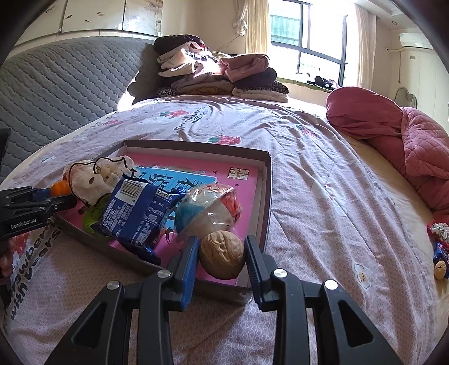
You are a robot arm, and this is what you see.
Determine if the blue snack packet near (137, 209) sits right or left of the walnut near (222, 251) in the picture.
left
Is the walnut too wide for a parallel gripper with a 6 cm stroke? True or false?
false
